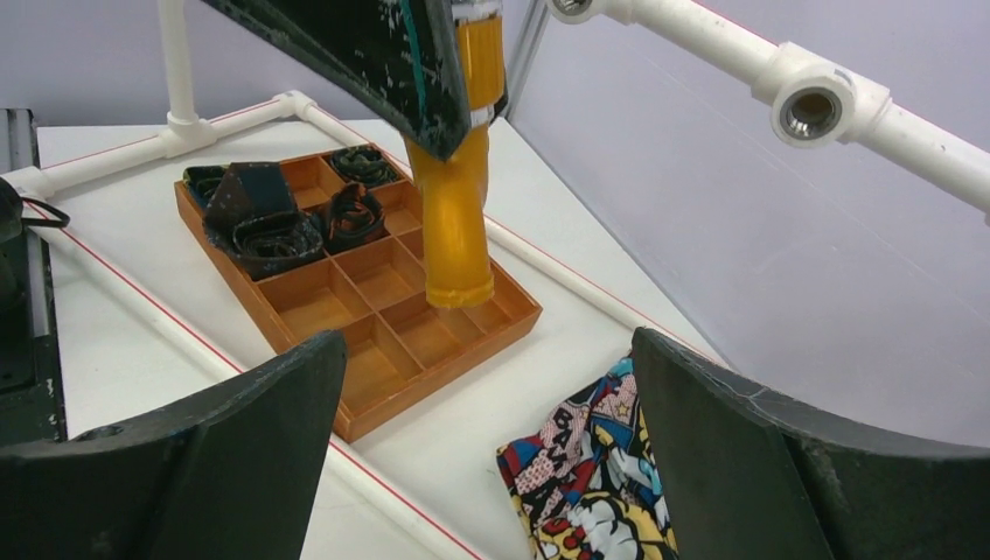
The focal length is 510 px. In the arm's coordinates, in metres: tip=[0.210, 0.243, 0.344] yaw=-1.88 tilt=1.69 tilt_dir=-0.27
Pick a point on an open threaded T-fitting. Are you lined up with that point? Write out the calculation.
Open threaded T-fitting: at (809, 112)
Spot straight below the gripper: below the image
Error right in the image ≈ 0.162 m
Error up in the image ≈ 0.158 m
Image right, in the arm's axes = (cos(yaw), sin(yaw)) = (cos(-1.88), sin(-1.88)) = (-0.304, -0.953)
Image up, in the arm's axes = (-sin(yaw), cos(yaw)) = (0.953, -0.304)
Move = error right × image right + error up × image up = 0.162 × (-0.304, -0.953) + 0.158 × (0.953, -0.304) = (0.101, -0.202) m
New position = tip + move = (0.210, 0.243) + (0.101, -0.202) = (0.311, 0.041) m
Distance to move = √(0.101² + (-0.202)²) = 0.226 m
Lined up (within 0.02 m)? 0.226 ≥ 0.02, so no
